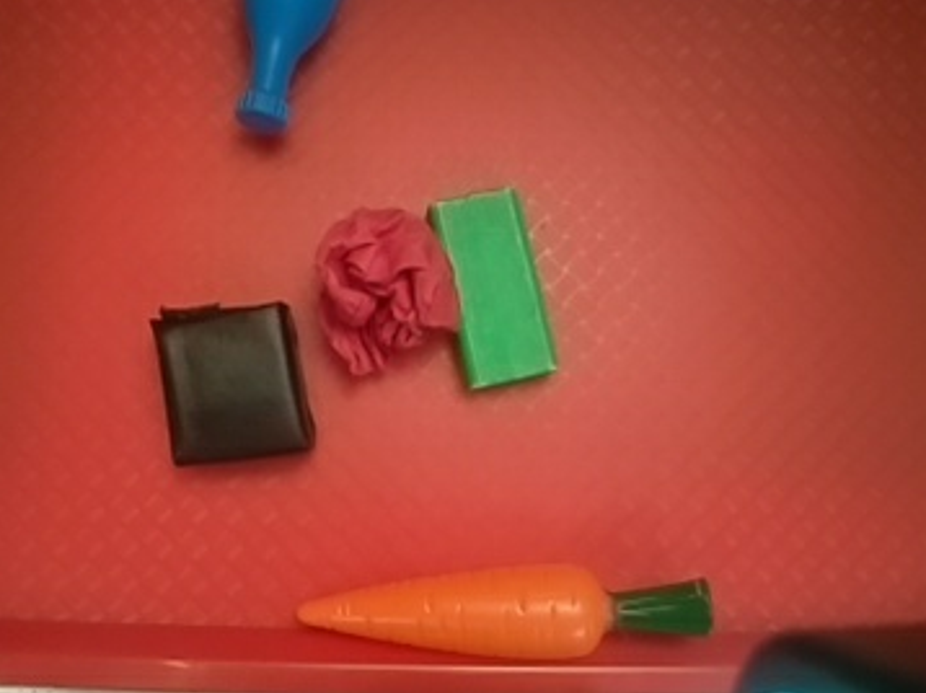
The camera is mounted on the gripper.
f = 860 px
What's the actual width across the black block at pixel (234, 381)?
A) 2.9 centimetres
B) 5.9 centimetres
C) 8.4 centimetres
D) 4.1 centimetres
D
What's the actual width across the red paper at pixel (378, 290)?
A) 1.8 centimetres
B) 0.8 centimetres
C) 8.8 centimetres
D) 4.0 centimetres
D
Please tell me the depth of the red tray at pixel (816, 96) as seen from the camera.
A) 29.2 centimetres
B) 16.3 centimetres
A
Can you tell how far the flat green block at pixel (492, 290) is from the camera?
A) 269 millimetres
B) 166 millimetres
A
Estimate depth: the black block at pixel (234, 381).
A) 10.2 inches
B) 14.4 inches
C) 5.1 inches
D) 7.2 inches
A
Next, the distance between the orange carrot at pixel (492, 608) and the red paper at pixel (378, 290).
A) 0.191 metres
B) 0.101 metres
B
